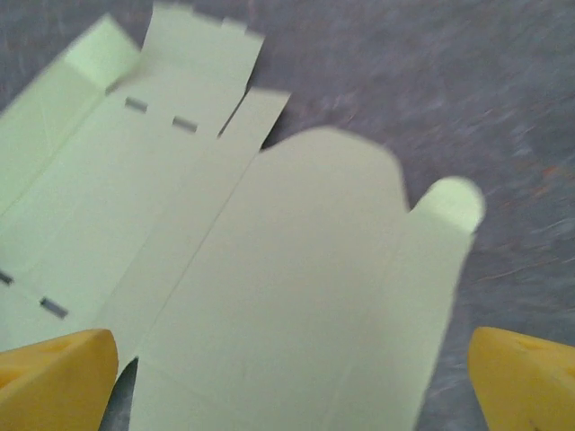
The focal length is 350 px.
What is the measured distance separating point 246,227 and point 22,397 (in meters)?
0.159

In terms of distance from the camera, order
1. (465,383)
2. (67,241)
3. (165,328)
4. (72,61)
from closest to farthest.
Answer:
1. (465,383)
2. (165,328)
3. (67,241)
4. (72,61)

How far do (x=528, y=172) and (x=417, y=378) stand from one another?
0.145m

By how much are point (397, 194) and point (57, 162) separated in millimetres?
237

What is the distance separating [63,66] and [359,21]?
0.227 meters

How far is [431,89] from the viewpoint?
251 millimetres

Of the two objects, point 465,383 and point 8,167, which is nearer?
point 465,383

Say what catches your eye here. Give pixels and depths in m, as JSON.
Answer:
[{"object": "sheet", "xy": [269, 287], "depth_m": 0.203}]

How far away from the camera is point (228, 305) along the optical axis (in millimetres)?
200

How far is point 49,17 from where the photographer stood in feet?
1.029

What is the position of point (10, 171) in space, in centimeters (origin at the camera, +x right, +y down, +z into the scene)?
(-20.1, -2.9, 24.9)

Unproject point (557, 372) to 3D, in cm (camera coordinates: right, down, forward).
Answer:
(5.2, 3.1, 6.7)

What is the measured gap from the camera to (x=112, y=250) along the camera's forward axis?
0.219 metres

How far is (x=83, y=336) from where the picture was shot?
0.084 metres

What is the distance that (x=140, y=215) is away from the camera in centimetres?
22.8

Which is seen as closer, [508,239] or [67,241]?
[508,239]

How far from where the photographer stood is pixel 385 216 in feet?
0.704

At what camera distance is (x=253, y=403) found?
0.589 feet
